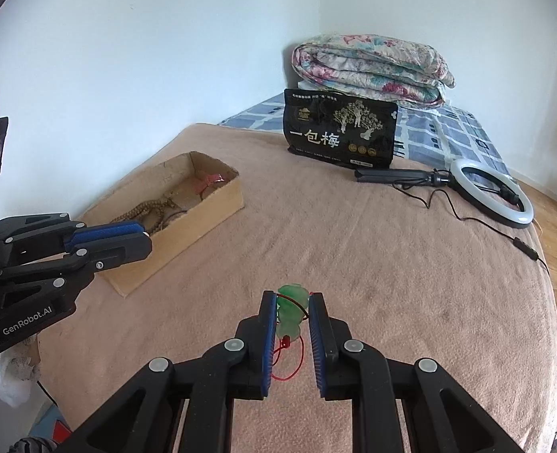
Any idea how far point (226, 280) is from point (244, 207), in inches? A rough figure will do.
~6 inches
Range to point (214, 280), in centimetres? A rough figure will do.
~31 centimetres
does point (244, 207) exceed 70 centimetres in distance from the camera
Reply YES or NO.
NO
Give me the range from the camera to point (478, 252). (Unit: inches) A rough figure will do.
~12 inches
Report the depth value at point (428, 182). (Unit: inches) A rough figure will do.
~17 inches
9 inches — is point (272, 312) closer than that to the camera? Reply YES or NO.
YES
